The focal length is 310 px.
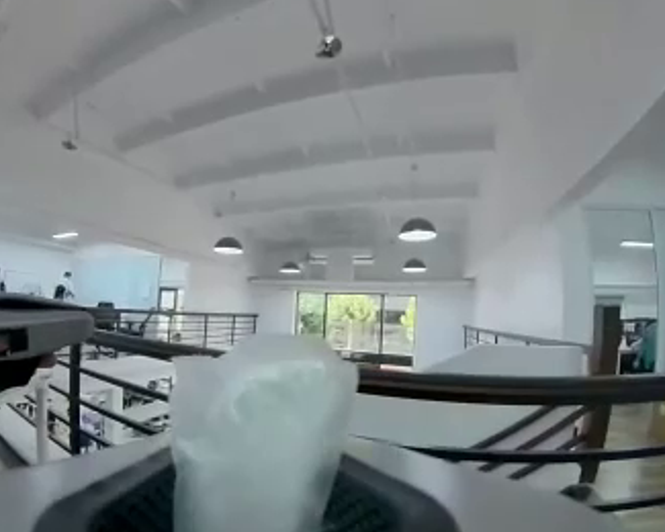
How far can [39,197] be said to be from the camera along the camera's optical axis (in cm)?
326.4

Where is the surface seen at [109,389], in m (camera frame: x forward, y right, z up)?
(3.829, -3.406, -1.994)

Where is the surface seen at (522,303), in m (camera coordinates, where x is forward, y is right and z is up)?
(3.929, 2.512, -0.479)

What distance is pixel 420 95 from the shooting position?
11.410ft

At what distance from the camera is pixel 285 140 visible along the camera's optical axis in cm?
446.4

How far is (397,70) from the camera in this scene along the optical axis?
10.010ft

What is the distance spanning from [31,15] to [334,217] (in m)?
6.03

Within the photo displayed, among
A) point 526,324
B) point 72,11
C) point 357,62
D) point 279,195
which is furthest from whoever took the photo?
point 279,195

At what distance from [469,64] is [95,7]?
3.58 metres

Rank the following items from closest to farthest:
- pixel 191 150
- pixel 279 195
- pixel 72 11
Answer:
pixel 72 11
pixel 191 150
pixel 279 195

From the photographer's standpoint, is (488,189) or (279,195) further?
(279,195)

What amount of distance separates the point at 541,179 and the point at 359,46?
223.5cm

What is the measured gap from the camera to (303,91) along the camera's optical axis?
3286mm

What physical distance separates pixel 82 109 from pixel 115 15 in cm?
184.1

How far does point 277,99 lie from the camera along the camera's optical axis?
11.006 feet

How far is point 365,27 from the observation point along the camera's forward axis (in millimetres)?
2518

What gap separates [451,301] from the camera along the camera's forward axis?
22.340ft

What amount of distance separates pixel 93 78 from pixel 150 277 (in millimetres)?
4499

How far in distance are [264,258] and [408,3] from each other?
6.02 meters

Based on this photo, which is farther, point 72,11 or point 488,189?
point 488,189

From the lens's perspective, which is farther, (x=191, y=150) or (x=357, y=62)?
(x=191, y=150)

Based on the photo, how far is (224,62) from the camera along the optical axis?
2793 millimetres

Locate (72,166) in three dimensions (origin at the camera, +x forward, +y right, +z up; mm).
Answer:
(3607, -3946, 1608)
